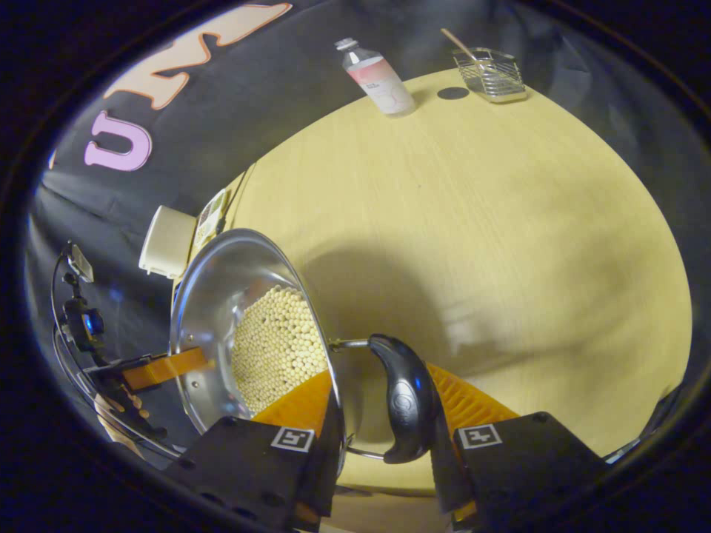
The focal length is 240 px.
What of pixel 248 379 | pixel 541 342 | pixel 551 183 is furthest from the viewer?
pixel 248 379

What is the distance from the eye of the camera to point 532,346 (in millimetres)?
154

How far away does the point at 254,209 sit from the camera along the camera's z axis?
1.508 feet

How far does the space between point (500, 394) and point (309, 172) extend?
1.470ft

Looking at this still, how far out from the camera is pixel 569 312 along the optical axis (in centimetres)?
14.1

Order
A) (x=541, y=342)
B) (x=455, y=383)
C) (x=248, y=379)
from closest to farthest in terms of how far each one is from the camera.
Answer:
(x=455, y=383) < (x=541, y=342) < (x=248, y=379)

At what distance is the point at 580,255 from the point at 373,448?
1.025 ft

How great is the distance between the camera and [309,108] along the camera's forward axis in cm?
41.2

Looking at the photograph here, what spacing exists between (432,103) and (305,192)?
279 millimetres

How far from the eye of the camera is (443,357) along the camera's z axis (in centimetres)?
19.5

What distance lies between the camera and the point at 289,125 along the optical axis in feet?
1.49

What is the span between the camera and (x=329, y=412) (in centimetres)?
8.8

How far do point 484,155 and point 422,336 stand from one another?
0.24 metres

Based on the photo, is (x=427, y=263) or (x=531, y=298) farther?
(x=427, y=263)

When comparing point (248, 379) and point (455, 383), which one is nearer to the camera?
point (455, 383)

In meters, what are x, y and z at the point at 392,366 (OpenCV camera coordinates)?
(0.016, 0.051, 0.097)

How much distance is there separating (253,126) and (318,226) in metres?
0.37

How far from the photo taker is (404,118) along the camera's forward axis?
1.025 ft

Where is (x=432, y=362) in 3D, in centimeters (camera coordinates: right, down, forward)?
(7.2, 10.3, 19.9)

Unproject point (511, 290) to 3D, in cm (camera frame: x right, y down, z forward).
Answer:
(13.9, 2.4, 17.9)

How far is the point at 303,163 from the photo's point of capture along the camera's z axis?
16.28 inches

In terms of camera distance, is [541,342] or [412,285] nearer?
[541,342]

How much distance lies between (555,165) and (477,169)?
10.0cm
